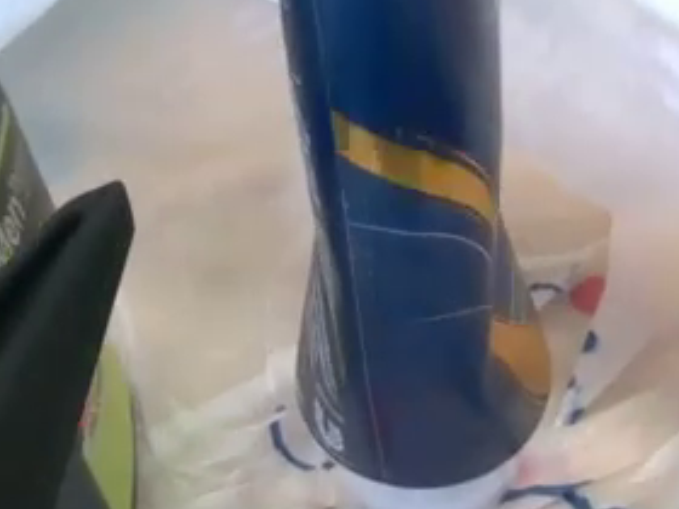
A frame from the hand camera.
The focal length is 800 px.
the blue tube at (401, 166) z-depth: 0.10 metres
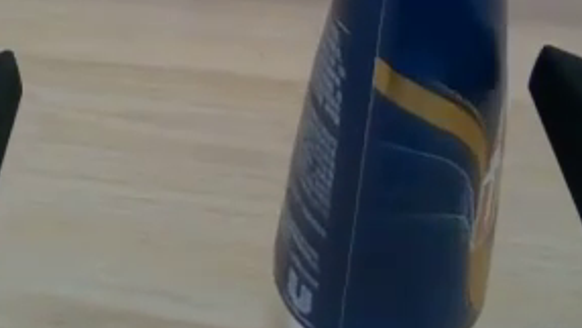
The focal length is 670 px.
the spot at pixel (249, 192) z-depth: 0.26 metres
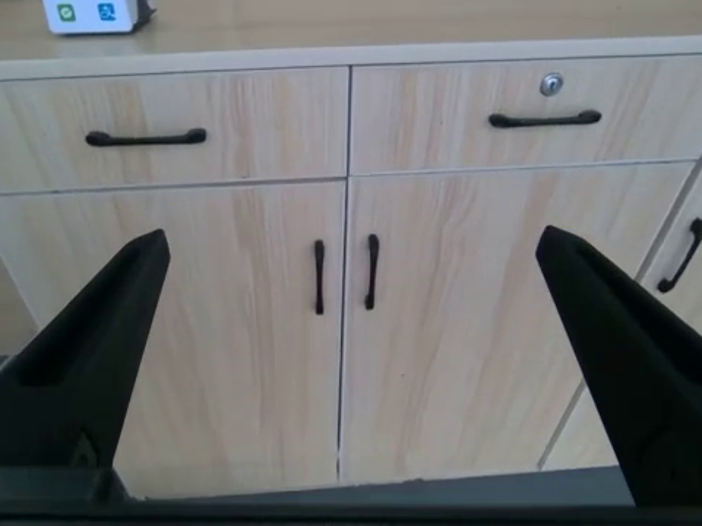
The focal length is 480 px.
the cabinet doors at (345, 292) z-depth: 0.72 metres
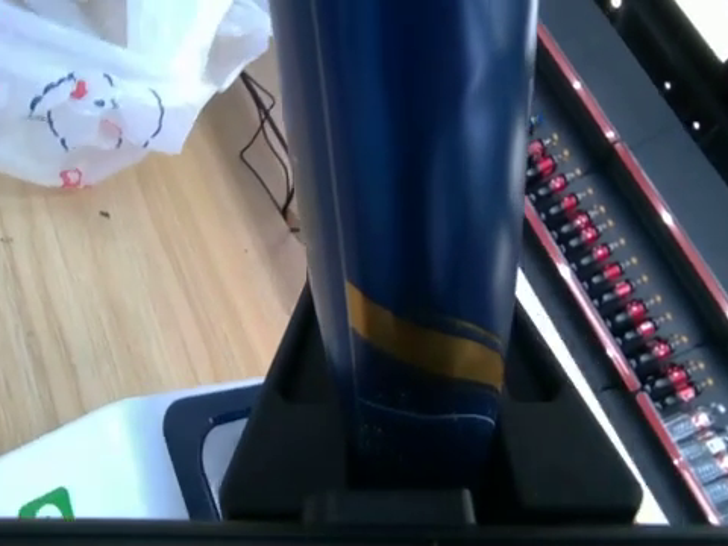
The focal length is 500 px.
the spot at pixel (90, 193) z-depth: 0.26 metres
